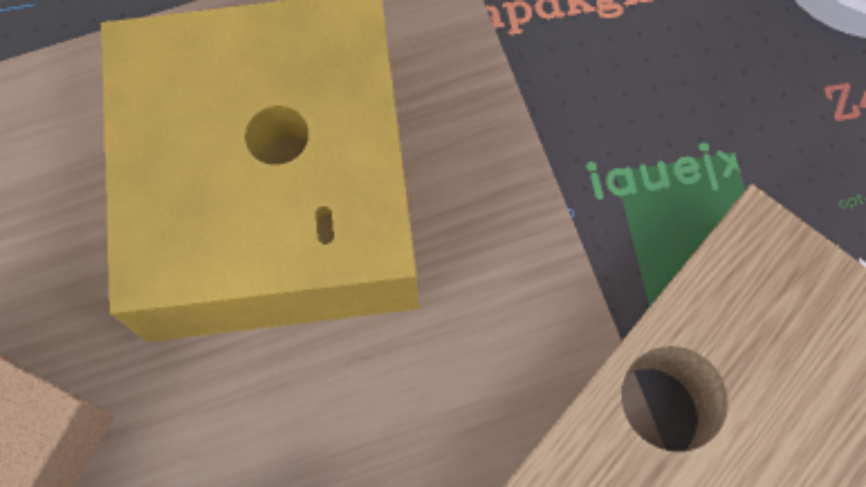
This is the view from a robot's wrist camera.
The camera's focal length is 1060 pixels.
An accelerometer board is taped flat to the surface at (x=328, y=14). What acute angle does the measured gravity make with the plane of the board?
Approx. 90 deg.
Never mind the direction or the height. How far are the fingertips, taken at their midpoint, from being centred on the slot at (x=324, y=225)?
Approx. 5 inches.
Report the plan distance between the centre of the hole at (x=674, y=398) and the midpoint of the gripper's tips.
Approx. 4 inches.
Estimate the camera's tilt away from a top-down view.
Approx. 17 deg.
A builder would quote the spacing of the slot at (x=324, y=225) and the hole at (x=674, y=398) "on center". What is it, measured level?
Approx. 5 inches.
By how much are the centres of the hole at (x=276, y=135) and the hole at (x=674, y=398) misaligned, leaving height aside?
Approx. 7 inches.
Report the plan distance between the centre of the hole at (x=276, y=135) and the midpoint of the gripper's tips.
Approx. 7 inches.
